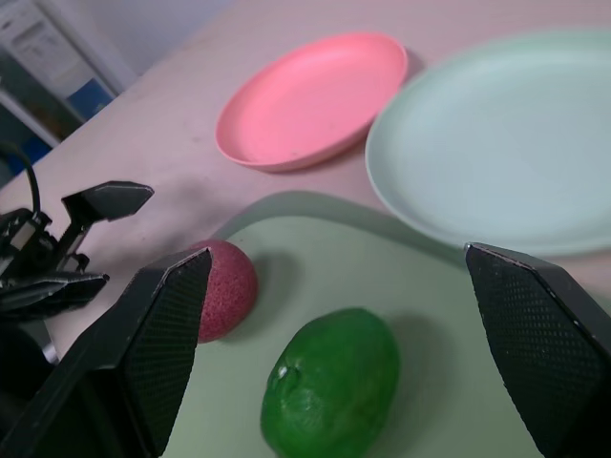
depth to the spot at column 41, row 311 ... 209 mm
Distance (the spot at column 177, row 339, the spot at column 241, row 196) ... 259 mm
point-to-point distance the spot at column 325, row 202–the spot at column 336, row 426 ... 166 mm
line length the spot at column 491, row 234 to the spot at column 243, row 343 ... 157 mm
lens-to-spot at column 491, row 234 distance ... 204 mm
measured depth of the spot at column 336, row 426 ... 141 mm
measured depth of the spot at column 325, row 202 ... 278 mm
depth of the spot at column 243, row 343 ... 231 mm
